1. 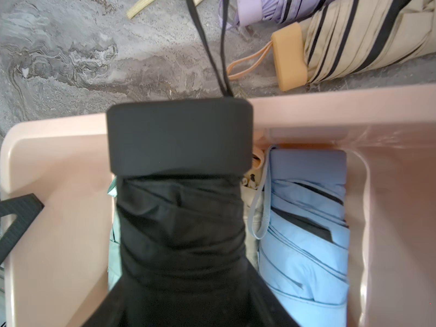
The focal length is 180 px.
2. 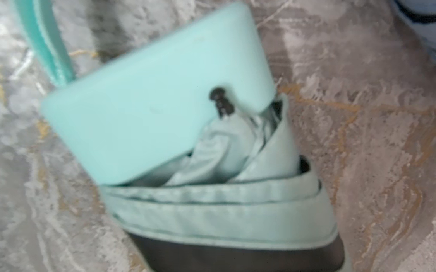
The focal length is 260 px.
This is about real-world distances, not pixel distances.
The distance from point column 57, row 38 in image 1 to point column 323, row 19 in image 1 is 401 millimeters.
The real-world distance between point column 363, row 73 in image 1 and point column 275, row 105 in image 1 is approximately 167 millimeters.
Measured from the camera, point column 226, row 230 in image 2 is 64 millimeters away.
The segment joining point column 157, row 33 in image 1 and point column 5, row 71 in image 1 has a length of 368 millimeters.
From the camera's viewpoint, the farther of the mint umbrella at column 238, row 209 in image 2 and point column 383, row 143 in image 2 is point column 383, row 143 in image 2.
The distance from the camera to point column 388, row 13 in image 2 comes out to 82 millimeters.
